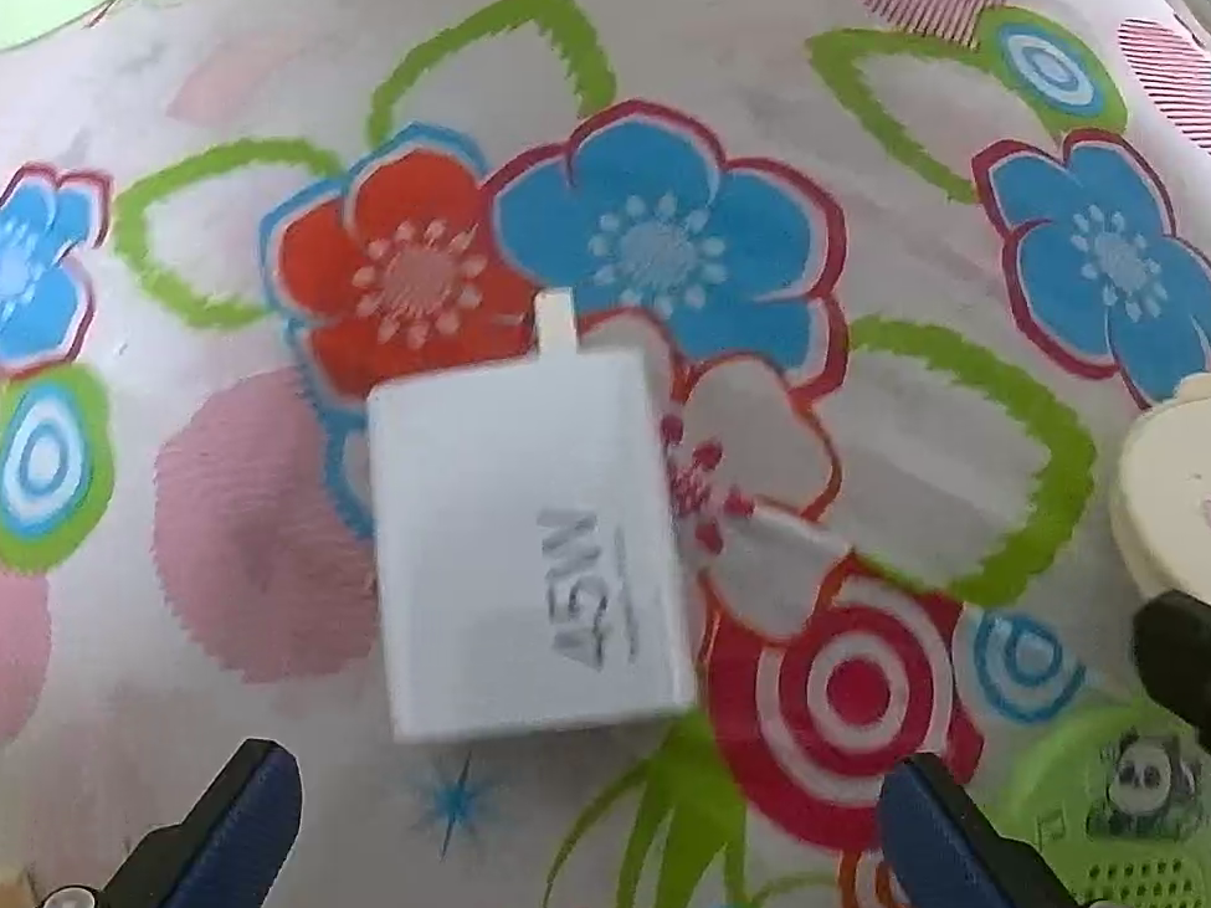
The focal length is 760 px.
What gripper opening do I need for the white charger block located at x=528, y=540? Answer in a sentence.

The white charger block located at x=528, y=540 has a width of 0.045 m.

Okay, the white charger block located at x=528, y=540 versus the table located at x=923, y=44: which one's closer to the camera? Answer in a sentence.

From the camera's viewpoint, the closer of the white charger block located at x=528, y=540 and the table located at x=923, y=44 is the white charger block.

